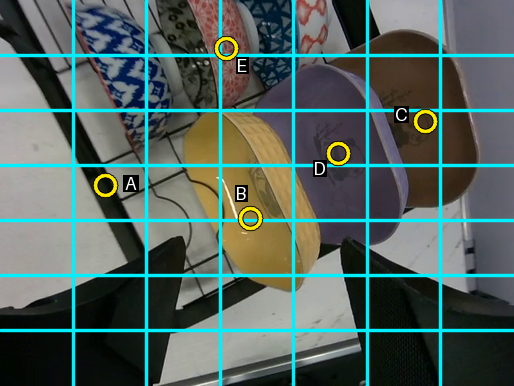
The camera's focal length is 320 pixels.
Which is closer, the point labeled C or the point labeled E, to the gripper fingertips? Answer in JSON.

{"result": "point labeled E"}

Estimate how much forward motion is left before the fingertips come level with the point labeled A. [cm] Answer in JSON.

{"result_cm": 10.2}

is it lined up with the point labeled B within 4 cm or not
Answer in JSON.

{"result": false}

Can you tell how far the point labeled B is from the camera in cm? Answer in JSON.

{"result_cm": 28.7}

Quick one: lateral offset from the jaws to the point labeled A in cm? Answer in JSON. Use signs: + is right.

{"right_cm": -13.7}

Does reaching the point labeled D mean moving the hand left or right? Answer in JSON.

{"result": "right"}

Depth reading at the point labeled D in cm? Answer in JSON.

{"result_cm": 27.3}

